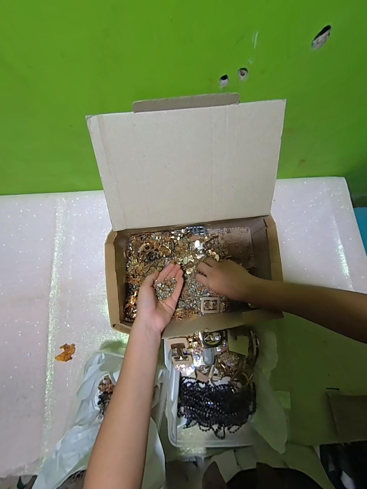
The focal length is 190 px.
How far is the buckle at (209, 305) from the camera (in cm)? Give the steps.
Opposite edges: (200, 305), (219, 305)
Real size ≈ 4.4 cm
Size in the image = 219 − 200 = 19 px
Distance from the camera = focal length × real size ÷ size in the image = 190 × 4.4 ÷ 19 = 44.0 cm
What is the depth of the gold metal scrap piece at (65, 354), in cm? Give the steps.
Opposite edges: (54, 357), (72, 357)
Real size ≈ 4.0 cm
Size in the image = 72 − 54 = 18 px
Distance from the camera = focal length × real size ÷ size in the image = 190 × 4.0 ÷ 18 = 42.2 cm
